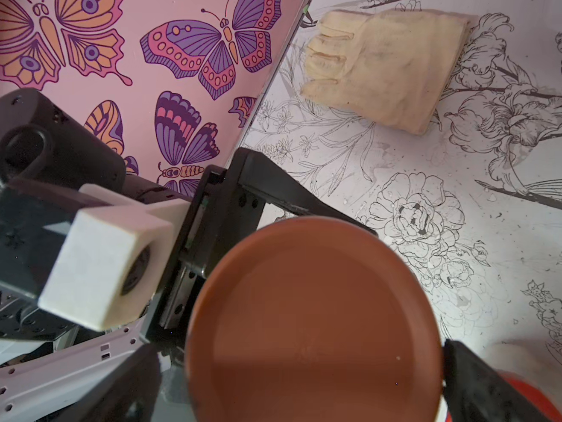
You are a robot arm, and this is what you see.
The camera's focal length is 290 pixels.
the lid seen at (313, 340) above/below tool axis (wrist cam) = 1.1 cm up.
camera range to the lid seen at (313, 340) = 8.9 cm.
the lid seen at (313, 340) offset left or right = 0.4 cm right.
